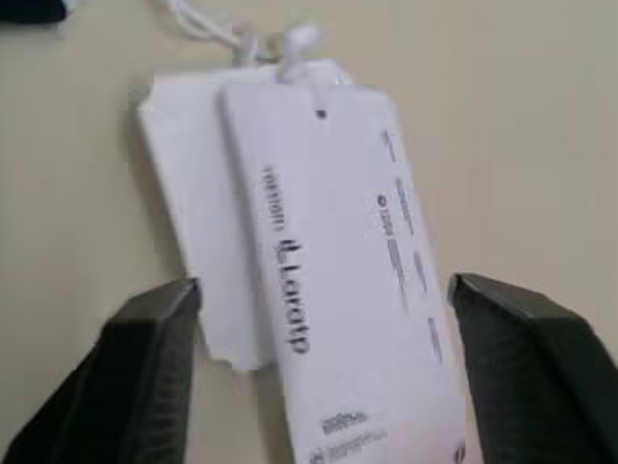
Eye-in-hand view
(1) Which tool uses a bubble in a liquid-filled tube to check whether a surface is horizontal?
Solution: A spirit level
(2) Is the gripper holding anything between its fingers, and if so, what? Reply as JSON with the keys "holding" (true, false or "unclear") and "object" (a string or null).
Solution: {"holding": "unclear", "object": null}
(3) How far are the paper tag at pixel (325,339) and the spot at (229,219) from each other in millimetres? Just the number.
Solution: 35
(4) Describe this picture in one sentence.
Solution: Two dark gripper fingers reach in from the lower sides toward white tags with white cords, one of them printed with dark text, lying on a plain beige surface.
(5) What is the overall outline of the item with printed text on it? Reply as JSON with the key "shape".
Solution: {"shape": "rectangle"}
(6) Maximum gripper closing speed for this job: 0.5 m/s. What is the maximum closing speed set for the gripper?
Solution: The maximum gripper closing speed is 0.5 m/s.
